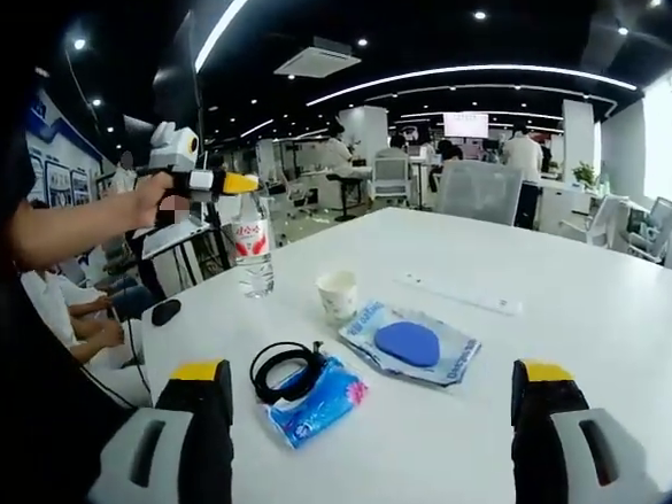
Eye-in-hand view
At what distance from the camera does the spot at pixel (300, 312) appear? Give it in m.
approx. 0.49 meters
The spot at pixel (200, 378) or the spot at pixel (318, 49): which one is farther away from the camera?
the spot at pixel (318, 49)
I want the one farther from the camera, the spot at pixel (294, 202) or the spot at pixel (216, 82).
the spot at pixel (294, 202)
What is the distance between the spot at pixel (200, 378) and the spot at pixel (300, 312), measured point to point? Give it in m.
approx. 0.42 meters
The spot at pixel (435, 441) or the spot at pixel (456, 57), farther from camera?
the spot at pixel (456, 57)
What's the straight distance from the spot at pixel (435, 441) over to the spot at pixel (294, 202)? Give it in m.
approx. 4.77 meters
